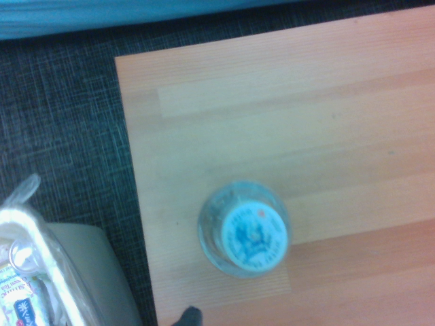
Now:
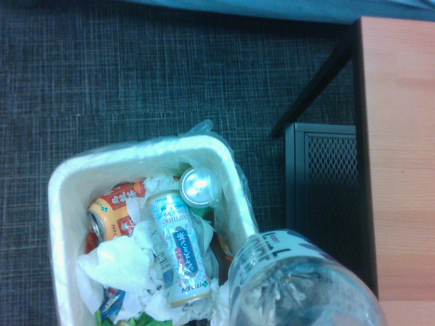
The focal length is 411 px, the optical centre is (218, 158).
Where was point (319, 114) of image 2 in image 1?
hidden
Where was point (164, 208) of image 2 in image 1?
[1, 281]
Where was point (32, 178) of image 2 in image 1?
out of view
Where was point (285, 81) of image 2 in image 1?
hidden
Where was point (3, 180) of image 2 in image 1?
out of view
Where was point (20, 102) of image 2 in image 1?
out of view
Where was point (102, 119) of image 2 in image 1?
out of view
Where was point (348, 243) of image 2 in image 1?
hidden
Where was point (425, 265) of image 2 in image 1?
out of view
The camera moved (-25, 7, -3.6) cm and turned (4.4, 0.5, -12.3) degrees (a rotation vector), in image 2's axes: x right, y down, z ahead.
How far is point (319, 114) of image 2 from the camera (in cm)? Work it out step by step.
Match in image 1: hidden, so can't triangulate
Depth by eye ~ 96.6 cm
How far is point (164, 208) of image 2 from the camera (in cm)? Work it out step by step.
Match in image 1: (1, 281)
Lens distortion: small
Corrected for the turn = (1, 281) rotated by (-4.4, -0.5, 12.3) degrees = (-34, 265)
Disparity in x = -34 - 164 = -198 px
Pixels from centre = -34 - 218 = -252 px
Depth = (focal length * move right - pixels from centre * move ahead) / disparity = (411 * (-25) - (-252) * (-3.6)) / (-198) = (-10275 - 907.2) / (-198) = -11182.2 / (-198) = 56.5 cm
